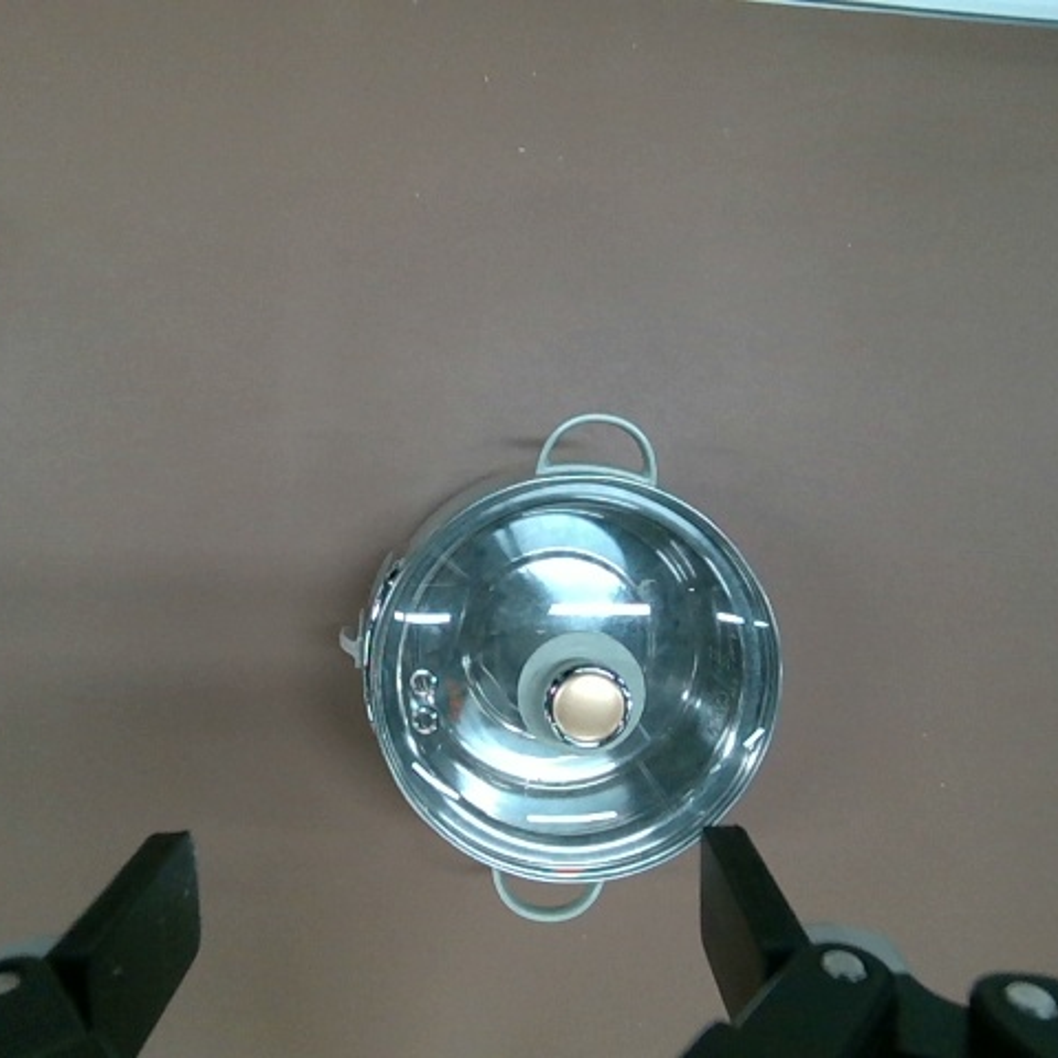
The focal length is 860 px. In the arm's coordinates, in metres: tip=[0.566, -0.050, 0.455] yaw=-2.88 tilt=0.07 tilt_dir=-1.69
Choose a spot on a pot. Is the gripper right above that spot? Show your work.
Pot: at (571, 686)
Going straight down, the gripper lands at: (467, 591)
Offset right in the image: about 0.055 m
Offset up in the image: about -0.035 m
Image right, in the arm's axes = (cos(yaw), sin(yaw)) = (cos(-2.88), sin(-2.88)) = (-0.966, -0.259)
Image up, in the arm's axes = (-sin(yaw), cos(yaw)) = (0.259, -0.966)
Move = offset right * image right + offset up * image up = 0.055 * (-0.966, -0.259) + (-0.035) * (0.259, -0.966) = (-0.062, 0.020) m
New position = tip + move = (0.566, -0.050) + (-0.062, 0.020) = (0.504, -0.030) m
Length of the move = sqrt((-0.062)^2 + 0.020^2) = 0.065 m
Lined up (within 0.02 m)? 0.065 >= 0.02, so no
